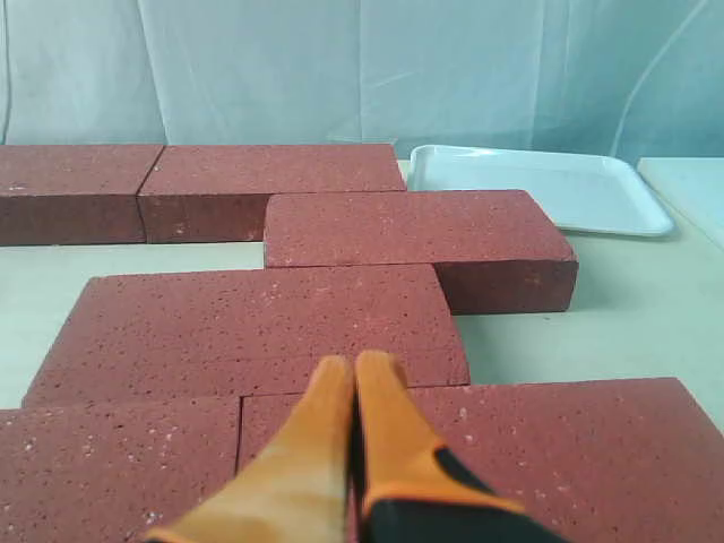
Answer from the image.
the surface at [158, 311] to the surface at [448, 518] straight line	32 cm.
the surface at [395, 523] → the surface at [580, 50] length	70 cm.
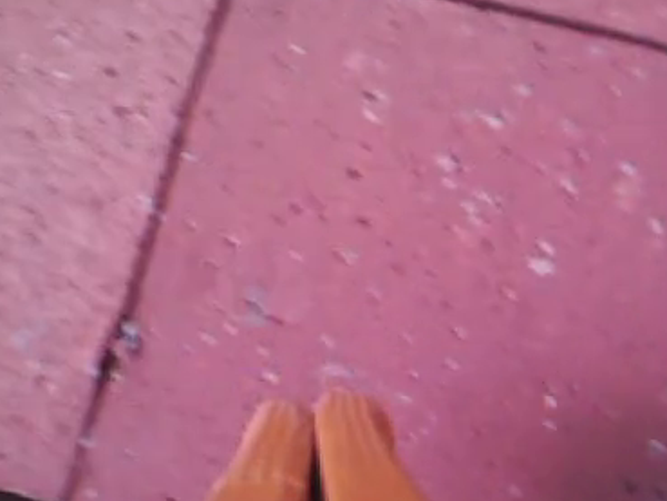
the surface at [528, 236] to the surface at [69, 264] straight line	9 cm.
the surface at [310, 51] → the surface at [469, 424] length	8 cm.
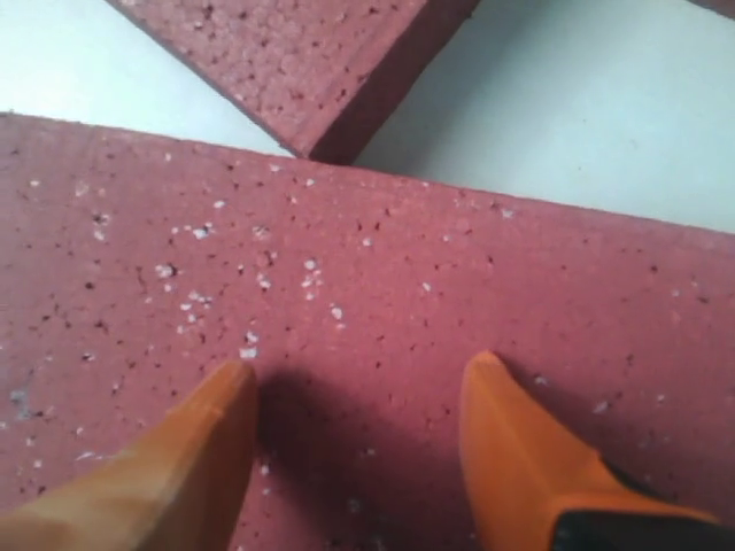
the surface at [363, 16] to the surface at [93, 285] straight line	9 cm.
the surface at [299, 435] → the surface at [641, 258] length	8 cm.
